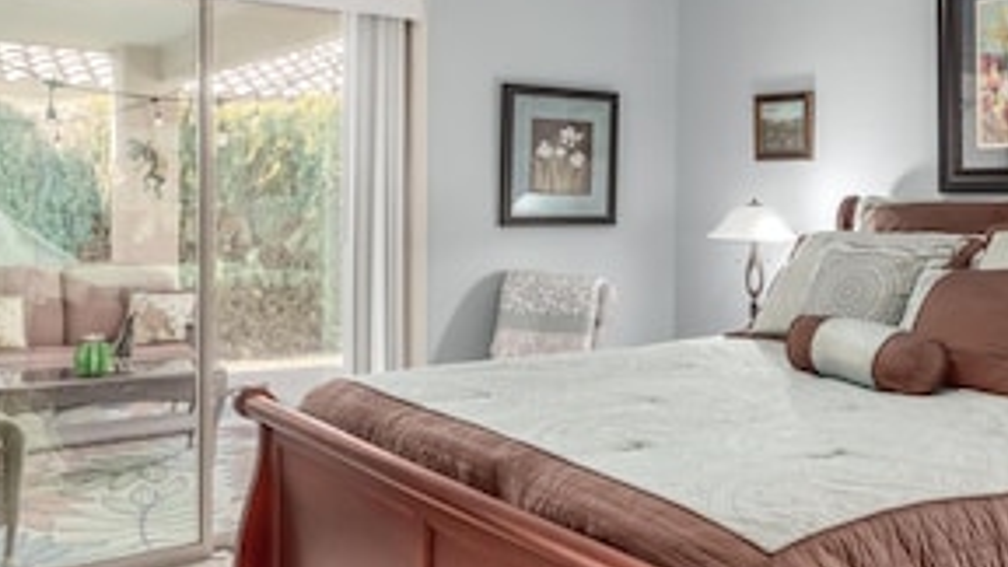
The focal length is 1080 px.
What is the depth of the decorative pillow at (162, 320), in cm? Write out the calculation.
Edges: (128, 316), (197, 316)
Actual size ≈ 24.1 cm
Size in the image = 197 - 128 = 69 px
Distance from the camera = focal length * actual size / size in the image = 1080 * 24.1 / 69 = 377.2 cm
